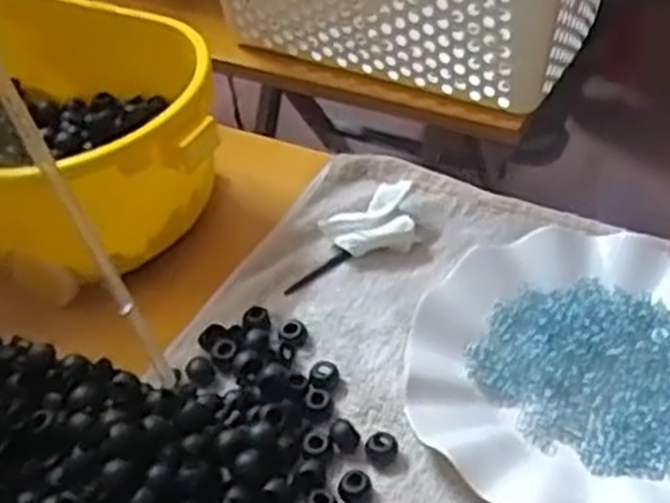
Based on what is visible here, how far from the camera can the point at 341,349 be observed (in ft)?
1.550

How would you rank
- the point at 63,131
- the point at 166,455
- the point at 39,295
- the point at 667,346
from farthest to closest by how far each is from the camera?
the point at 63,131, the point at 39,295, the point at 667,346, the point at 166,455

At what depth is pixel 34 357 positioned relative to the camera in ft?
1.450

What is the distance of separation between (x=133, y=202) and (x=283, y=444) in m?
0.155

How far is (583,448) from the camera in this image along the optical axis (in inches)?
16.58

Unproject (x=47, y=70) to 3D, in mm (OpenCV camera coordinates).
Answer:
(-199, -127, 628)

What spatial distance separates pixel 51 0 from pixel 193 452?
0.325 m

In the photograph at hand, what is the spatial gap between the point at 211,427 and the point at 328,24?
1.138 ft

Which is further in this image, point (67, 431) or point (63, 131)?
point (63, 131)

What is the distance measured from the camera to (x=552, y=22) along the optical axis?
57.5 cm

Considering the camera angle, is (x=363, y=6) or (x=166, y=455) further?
(x=363, y=6)

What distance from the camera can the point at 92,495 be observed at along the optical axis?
0.398 metres

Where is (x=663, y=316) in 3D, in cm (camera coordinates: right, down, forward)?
(17.8, 3.6, 45.6)

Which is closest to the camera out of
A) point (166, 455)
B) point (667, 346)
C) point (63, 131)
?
point (166, 455)

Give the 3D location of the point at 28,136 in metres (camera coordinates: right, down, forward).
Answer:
(-0.118, -0.045, 0.354)

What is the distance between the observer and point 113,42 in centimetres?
58.0

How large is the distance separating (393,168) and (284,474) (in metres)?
0.239

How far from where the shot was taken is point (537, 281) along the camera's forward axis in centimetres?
48.1

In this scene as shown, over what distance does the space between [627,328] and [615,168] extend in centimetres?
99.2

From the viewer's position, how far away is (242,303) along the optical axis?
503 millimetres

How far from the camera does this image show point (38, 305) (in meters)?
0.524

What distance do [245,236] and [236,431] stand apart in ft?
0.597

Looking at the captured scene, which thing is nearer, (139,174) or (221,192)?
(139,174)
